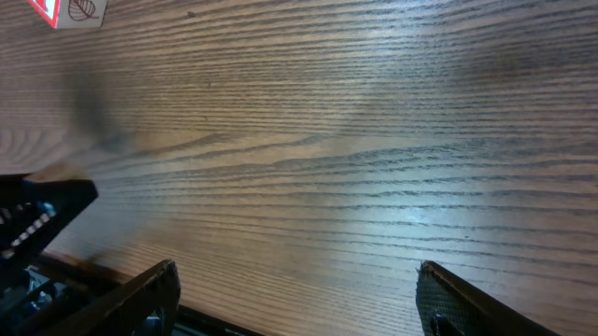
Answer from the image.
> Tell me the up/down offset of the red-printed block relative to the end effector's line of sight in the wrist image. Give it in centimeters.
7.8 cm up.
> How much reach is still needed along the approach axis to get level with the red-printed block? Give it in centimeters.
About 15.0 cm.
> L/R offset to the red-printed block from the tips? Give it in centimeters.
14.1 cm to the left.
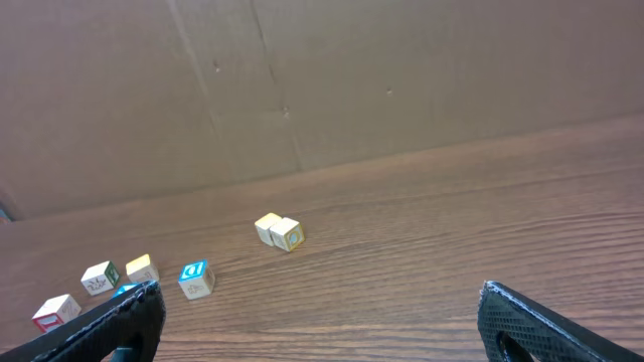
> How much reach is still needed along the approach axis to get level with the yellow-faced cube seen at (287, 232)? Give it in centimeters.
About 27.6 cm.
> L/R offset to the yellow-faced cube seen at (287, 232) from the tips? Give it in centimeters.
4.2 cm to the left.
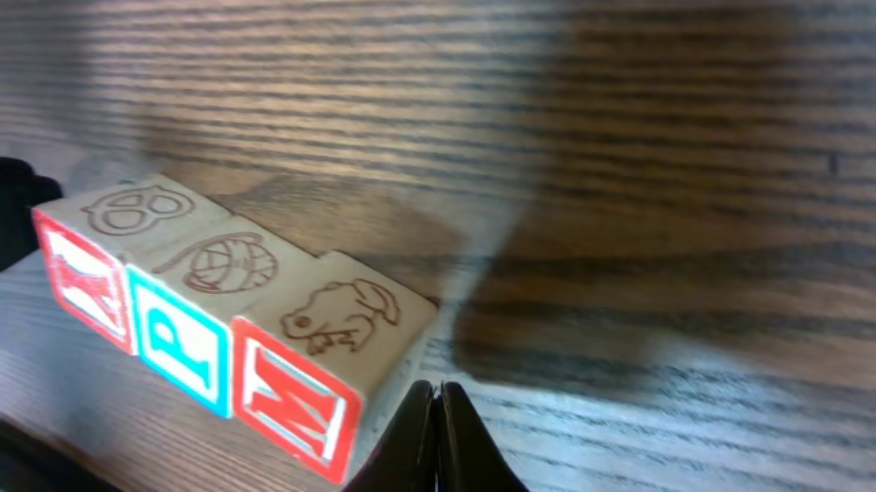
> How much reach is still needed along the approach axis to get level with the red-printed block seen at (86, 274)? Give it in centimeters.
About 1.5 cm.
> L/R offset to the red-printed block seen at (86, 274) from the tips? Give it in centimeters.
7.8 cm to the left.
